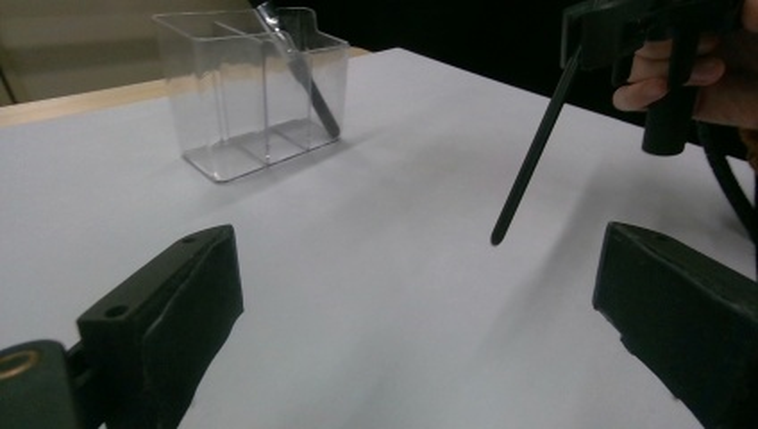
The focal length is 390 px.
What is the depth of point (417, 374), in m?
0.182
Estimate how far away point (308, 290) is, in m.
0.214
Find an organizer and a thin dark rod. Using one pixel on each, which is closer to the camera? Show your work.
Organizer: pixel (256, 93), depth ≈ 26.4 cm
Thin dark rod: pixel (569, 72), depth ≈ 16.7 cm
Depths: 16.7 < 26.4
Answer: thin dark rod
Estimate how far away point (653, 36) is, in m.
0.173
